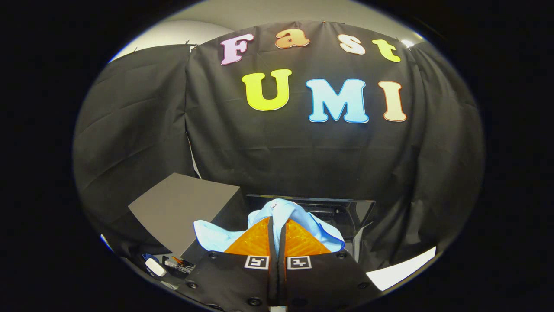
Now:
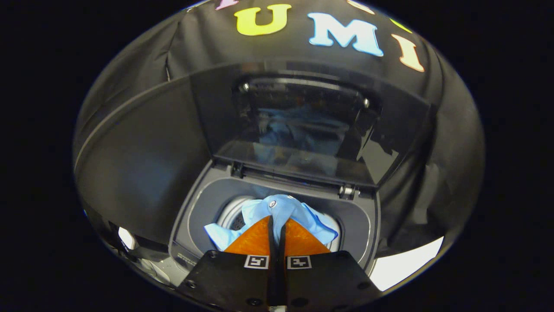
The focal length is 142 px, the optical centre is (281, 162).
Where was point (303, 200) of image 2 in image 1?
hidden
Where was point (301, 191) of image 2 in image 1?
hidden
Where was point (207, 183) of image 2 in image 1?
hidden
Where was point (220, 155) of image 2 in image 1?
hidden
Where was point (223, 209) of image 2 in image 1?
hidden
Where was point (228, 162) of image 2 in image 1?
hidden
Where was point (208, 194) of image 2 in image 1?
hidden
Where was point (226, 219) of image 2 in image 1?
hidden
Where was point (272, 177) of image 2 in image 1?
hidden
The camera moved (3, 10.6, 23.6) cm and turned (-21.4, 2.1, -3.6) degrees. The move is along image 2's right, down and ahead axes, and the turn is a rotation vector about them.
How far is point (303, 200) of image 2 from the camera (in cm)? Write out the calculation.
Same point in image 1: hidden, so can't triangulate
Estimated depth ≈ 29.0 cm
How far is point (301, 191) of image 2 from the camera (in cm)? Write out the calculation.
Same point in image 1: hidden, so can't triangulate
Estimated depth ≈ 27.9 cm
